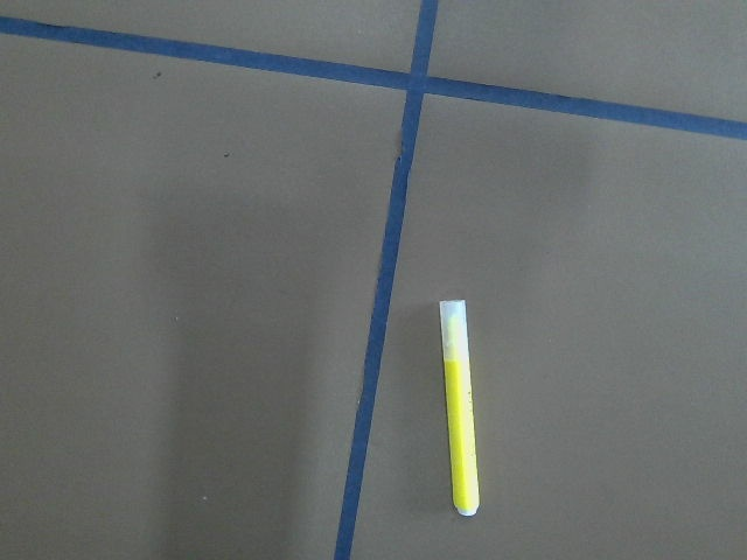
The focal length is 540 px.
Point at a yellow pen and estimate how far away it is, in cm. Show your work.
Pixel: (465, 487)
Edge pixels: (452, 302), (467, 514)
Apparent size = sqrt((467 - 452)**2 + (514 - 302)**2) = 213 px
Real size ~ 13.2 cm
Distance = focal length * real size / apparent size = 540 * 13.2 / 213 = 33.5 cm
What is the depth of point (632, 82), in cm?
32.5
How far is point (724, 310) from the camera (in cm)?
33.1
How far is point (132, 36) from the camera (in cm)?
33.3
